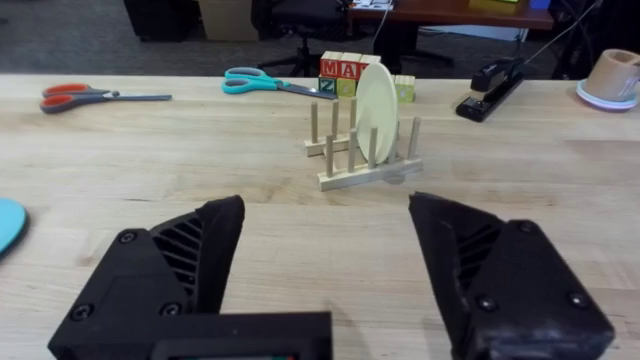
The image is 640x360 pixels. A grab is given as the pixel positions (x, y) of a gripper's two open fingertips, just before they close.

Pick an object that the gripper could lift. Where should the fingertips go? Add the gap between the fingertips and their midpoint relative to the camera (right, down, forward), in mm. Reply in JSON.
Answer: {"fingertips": [[352, 91], [407, 93]], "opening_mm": 62, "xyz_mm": [62, -92, 410]}

